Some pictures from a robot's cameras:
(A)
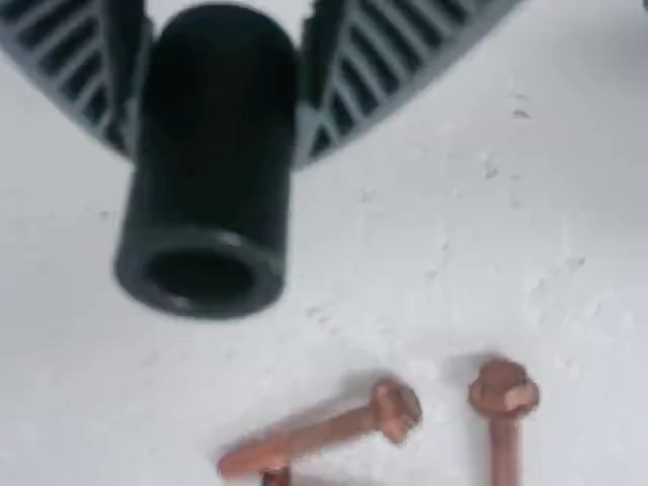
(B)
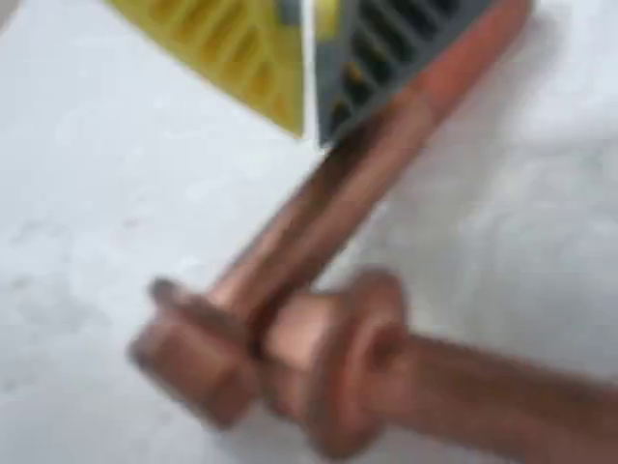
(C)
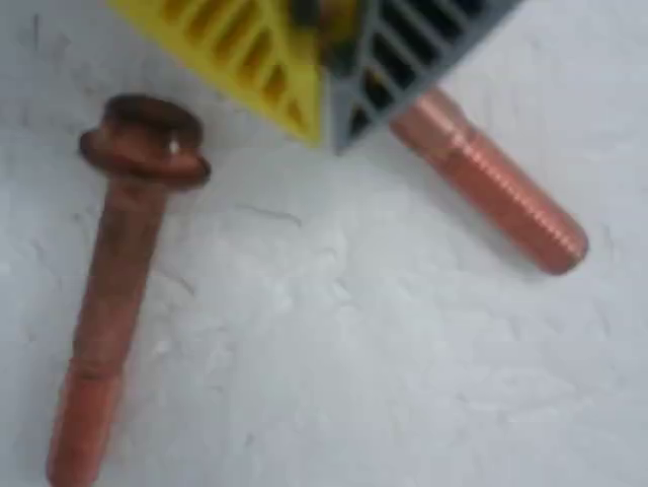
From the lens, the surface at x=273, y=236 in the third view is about 125mm away.
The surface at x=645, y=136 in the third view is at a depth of 121mm.
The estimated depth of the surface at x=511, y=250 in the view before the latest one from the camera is 174mm.
